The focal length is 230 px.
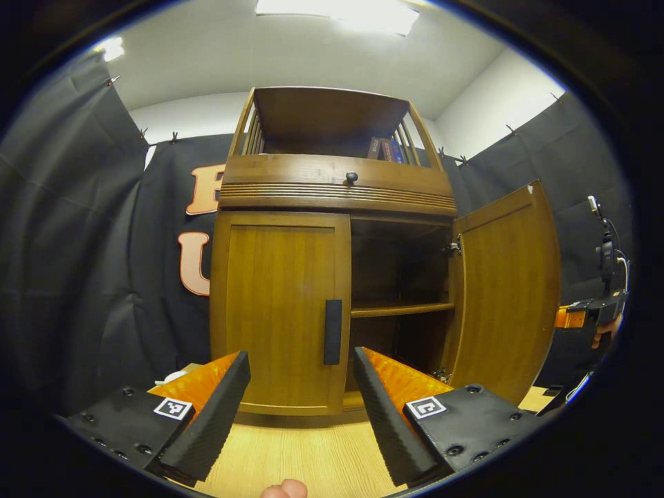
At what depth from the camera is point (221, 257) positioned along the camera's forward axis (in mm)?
391

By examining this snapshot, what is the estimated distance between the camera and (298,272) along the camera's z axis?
415mm

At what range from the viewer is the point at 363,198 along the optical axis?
18.02 inches

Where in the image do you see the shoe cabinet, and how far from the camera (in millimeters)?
[333, 187], 452 millimeters

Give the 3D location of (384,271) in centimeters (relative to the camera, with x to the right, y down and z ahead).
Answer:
(19.7, 9.2, 79.8)

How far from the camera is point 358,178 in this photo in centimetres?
46.7

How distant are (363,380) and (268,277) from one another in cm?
32.4

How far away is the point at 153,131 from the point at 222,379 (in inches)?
102.15

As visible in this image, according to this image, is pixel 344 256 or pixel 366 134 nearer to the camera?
pixel 344 256

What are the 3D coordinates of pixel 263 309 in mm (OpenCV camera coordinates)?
(-127, 131, 390)

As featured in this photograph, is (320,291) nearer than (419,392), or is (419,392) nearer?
(419,392)

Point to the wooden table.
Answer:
[298,456]

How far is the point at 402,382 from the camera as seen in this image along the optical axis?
95 millimetres

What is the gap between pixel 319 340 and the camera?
39.7 cm

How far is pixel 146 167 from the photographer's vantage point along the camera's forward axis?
827 millimetres

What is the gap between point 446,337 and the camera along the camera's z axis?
473 millimetres

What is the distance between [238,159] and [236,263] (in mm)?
276

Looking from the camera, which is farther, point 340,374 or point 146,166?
point 146,166

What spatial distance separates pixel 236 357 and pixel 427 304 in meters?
0.47
